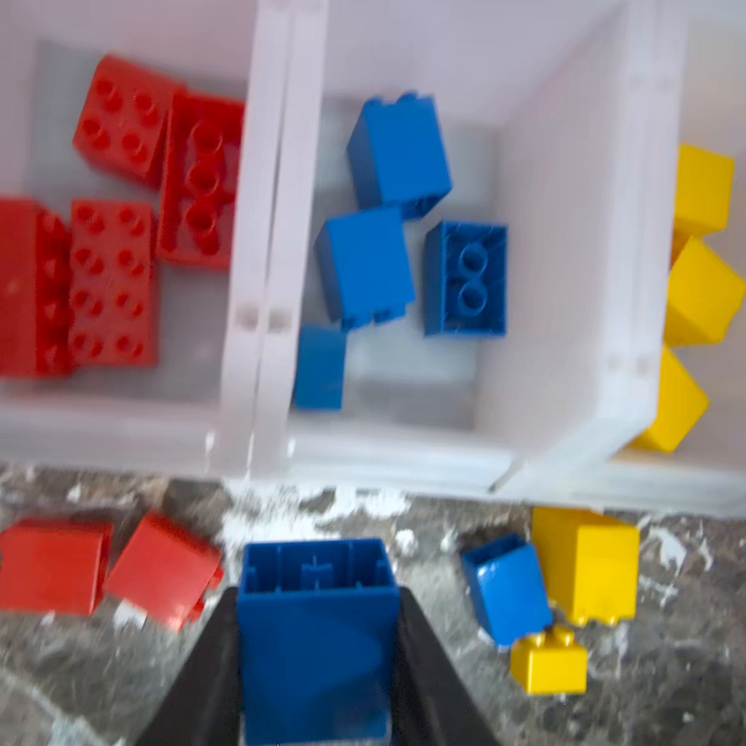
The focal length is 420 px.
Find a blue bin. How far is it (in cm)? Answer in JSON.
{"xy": [567, 213], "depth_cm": 15.9}
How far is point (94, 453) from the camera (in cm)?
15.8
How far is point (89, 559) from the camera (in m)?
0.18
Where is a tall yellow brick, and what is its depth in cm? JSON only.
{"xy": [585, 564], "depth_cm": 18.9}
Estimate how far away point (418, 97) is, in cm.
17.7
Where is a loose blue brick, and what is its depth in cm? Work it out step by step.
Location: (505, 591)
Edge pixels: (472, 602), (544, 581)
Apparent span = √((544 − 472)² + (602 − 581)²) = 75 px
Actual span ≈ 3.6 cm
Depth = focal length × actual span / apparent span = 420 × 3.6 / 75 = 20.2 cm
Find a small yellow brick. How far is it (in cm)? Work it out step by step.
Location: (548, 663)
Edge pixels: (510, 660), (587, 660)
Apparent span = 587 − 510 = 77 px
Actual span ≈ 3.6 cm
Depth = focal length × actual span / apparent span = 420 × 3.6 / 77 = 19.6 cm
